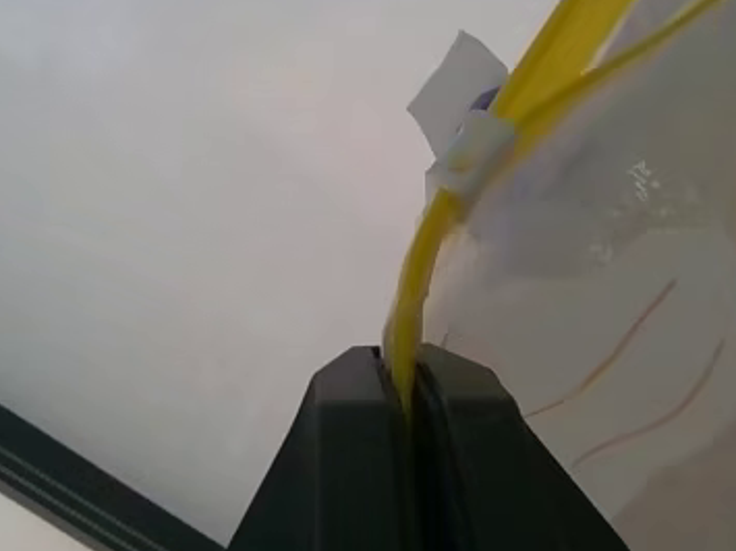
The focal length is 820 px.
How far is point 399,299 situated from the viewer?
0.339ft

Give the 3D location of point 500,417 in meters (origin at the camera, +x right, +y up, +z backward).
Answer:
(0.012, -0.013, -0.075)

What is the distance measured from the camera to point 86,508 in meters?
0.789

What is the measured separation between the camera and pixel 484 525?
65 mm

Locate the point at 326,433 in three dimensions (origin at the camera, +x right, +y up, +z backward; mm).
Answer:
(-4, -14, -72)

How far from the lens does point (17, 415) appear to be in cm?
79.4

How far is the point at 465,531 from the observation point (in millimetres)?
65

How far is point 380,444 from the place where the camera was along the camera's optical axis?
0.073m

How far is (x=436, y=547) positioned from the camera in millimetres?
70

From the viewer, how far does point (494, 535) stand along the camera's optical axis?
0.211 ft

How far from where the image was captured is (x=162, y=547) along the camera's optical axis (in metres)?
0.812
